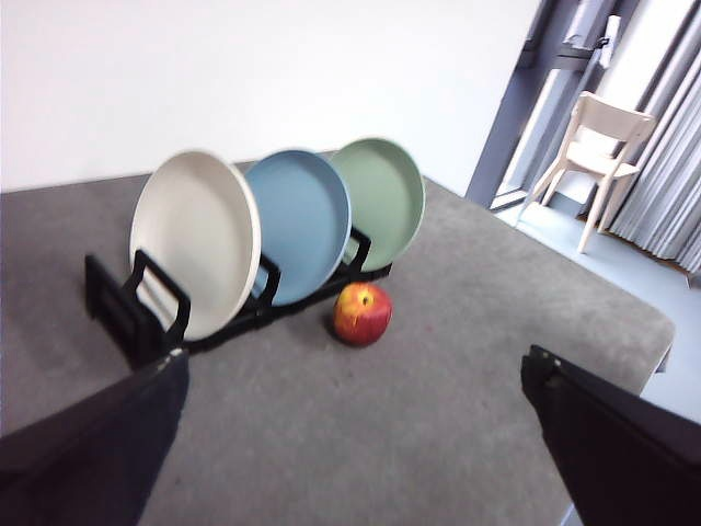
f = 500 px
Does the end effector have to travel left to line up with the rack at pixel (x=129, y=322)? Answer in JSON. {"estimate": true}
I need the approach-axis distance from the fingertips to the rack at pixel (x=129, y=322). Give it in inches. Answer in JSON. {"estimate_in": 13.6}
